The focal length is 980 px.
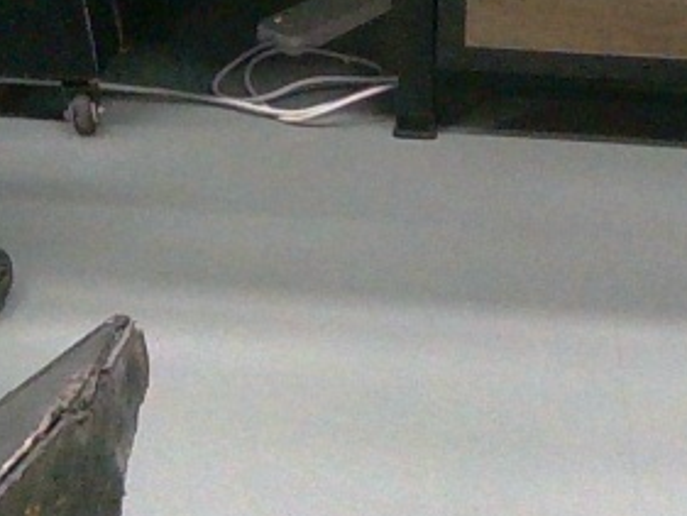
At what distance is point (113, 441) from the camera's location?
3.76 inches

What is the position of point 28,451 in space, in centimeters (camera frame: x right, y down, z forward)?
(-2.4, 1.5, 8.1)

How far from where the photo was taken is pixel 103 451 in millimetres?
94

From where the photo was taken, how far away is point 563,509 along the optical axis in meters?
0.708

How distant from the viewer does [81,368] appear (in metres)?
0.091

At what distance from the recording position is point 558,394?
79.3cm

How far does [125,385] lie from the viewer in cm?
10.0

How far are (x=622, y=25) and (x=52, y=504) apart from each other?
3.163 ft

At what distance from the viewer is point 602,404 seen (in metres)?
0.781

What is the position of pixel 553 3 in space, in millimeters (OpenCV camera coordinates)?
(214, -259, 960)

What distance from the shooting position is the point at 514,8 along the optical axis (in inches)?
38.24

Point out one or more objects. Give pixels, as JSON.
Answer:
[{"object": "grey plug box", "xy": [321, 13]}]
